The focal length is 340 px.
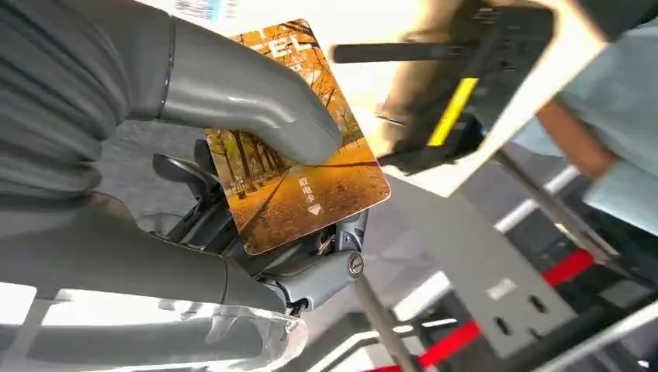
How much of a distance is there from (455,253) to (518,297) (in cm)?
20.1

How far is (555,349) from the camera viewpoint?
748mm

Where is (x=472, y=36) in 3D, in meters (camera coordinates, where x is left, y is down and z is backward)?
(-0.120, -0.128, -0.279)

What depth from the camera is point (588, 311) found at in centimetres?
74.7

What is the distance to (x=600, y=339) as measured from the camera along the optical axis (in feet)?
2.29

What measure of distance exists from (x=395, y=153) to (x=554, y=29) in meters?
0.20

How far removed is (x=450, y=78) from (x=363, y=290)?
47.86 inches

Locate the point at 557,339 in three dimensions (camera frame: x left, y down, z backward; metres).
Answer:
(-0.518, 0.343, -0.755)

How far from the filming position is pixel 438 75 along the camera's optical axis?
313 mm

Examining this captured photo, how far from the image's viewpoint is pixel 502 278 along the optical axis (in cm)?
88.6

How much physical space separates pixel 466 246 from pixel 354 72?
2.644ft

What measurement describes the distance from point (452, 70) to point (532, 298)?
75.8 cm

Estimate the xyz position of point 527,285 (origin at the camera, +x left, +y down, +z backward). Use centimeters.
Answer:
(-50.1, 24.7, -84.5)

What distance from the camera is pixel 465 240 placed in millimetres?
989

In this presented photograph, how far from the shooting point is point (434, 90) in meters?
0.32

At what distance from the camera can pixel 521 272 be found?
0.86 meters

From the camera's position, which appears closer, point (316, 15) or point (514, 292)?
point (316, 15)

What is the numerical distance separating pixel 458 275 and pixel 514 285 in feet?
0.47

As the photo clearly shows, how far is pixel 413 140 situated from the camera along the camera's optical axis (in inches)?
13.88
